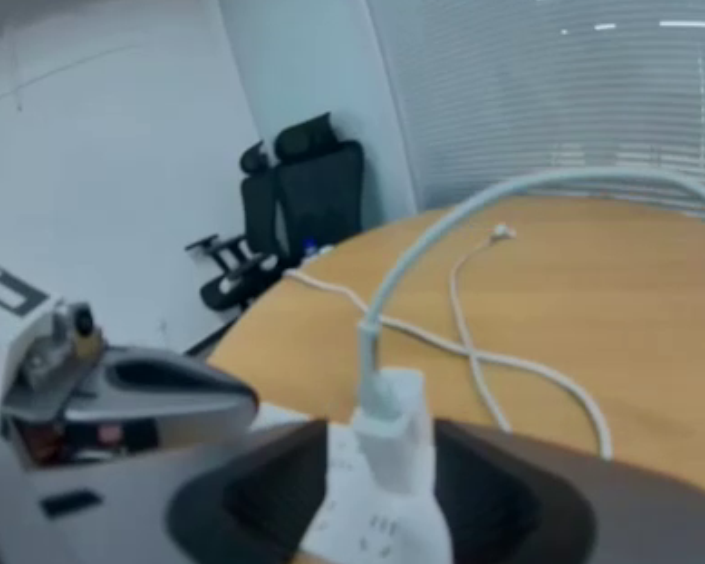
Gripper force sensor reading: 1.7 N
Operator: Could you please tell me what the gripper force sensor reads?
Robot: 1.7 N
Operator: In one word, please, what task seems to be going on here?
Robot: Plugging
Operator: Is the separation between the spot at pixel (540, 432) and the camera under 100 millimetres?
Robot: no
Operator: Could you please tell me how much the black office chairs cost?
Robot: Sorry, the photo can't tell me that.
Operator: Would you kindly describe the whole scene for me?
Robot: Dark gripper fingers are on either side of a white plug at a white power strip, with a pale cable arching up from the plug. Another white cable lies across a rounded wooden table. Black office chairs stand by pale walls in the background, and there are window blinds at the upper right.
